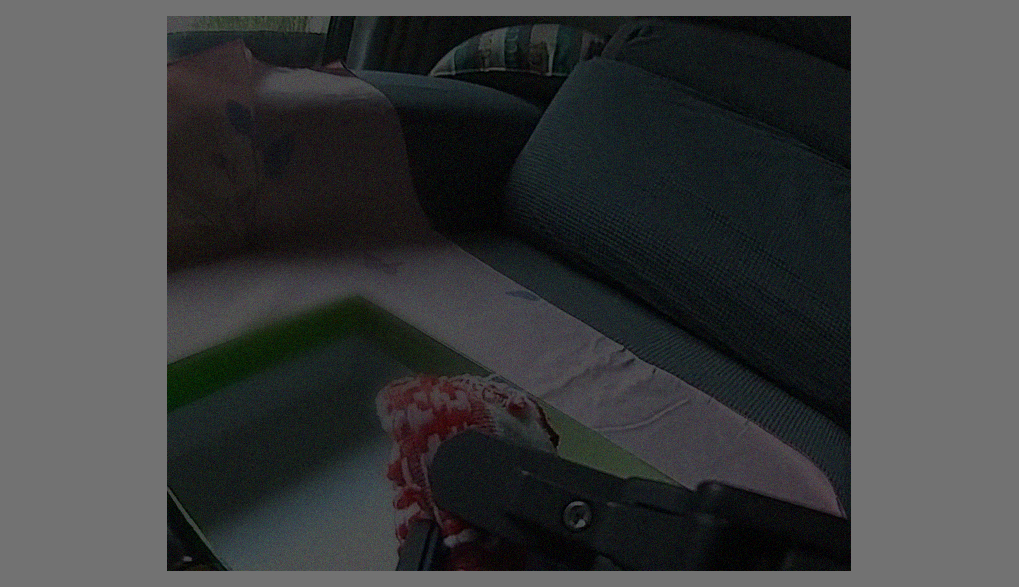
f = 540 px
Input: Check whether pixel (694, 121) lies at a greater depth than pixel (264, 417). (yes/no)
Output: Yes
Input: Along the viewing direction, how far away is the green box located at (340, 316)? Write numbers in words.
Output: Thirty-seven centimetres
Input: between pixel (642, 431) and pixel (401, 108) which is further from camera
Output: Pixel (401, 108)
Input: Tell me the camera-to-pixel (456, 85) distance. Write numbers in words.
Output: Ninety centimetres
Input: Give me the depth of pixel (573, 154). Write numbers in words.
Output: Eighty-two centimetres
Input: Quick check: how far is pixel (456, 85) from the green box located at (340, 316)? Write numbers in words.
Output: Sixty-five centimetres
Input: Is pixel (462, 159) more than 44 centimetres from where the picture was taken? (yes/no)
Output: Yes
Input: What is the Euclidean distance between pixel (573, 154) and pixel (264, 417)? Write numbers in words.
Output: Sixty-three centimetres
